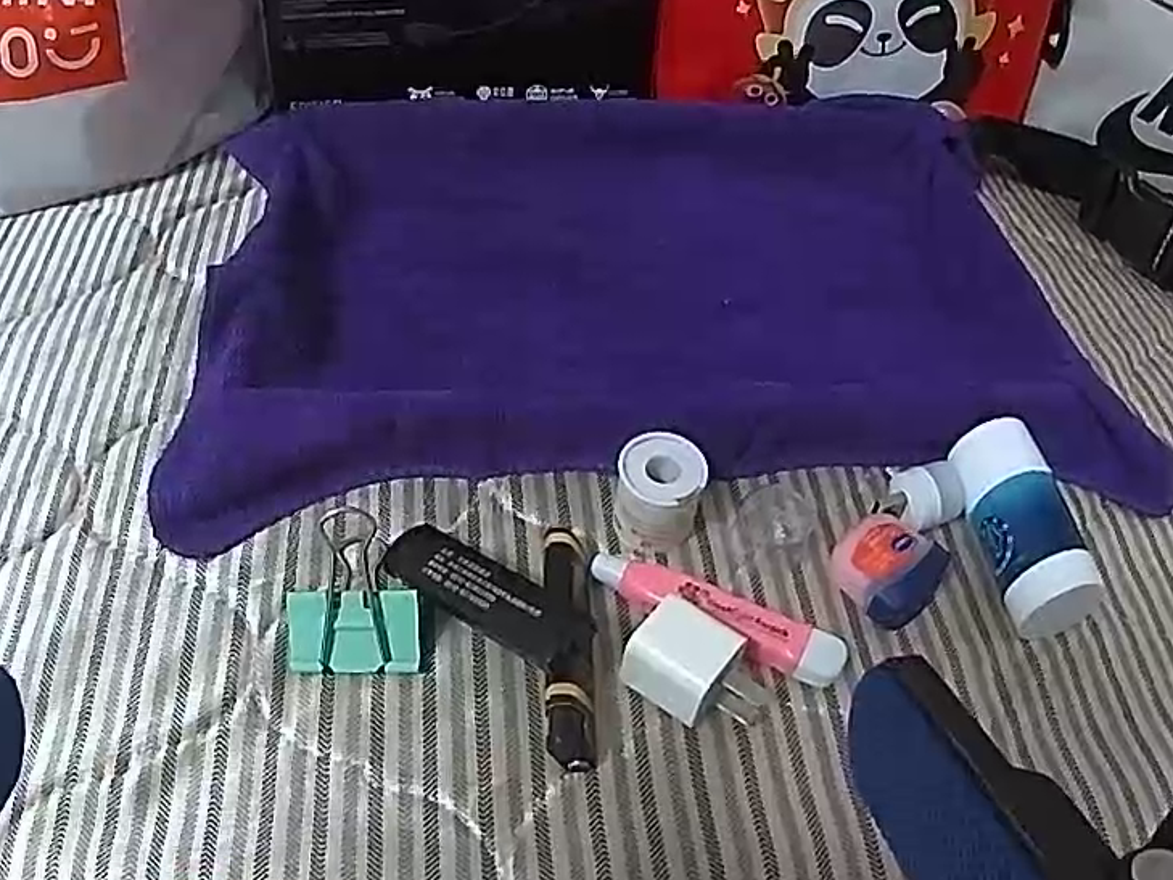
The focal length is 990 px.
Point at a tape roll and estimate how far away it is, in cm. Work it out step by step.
Position in the image: (660, 486)
Edges: (660, 433), (660, 551)
Size in pixels = 551 - 433 = 118 px
True size ≈ 4.0 cm
Depth = focal length * true size / size in pixels = 990 * 4.0 / 118 = 33.6 cm
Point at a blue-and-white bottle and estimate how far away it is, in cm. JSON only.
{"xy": [1027, 526], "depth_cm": 29.2}
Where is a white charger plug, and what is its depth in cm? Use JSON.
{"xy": [689, 662], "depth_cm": 27.1}
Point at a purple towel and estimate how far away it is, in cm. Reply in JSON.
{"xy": [649, 309], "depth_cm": 41.5}
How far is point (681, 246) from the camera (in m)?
0.445
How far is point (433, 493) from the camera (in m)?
0.354
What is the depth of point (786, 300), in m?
0.417
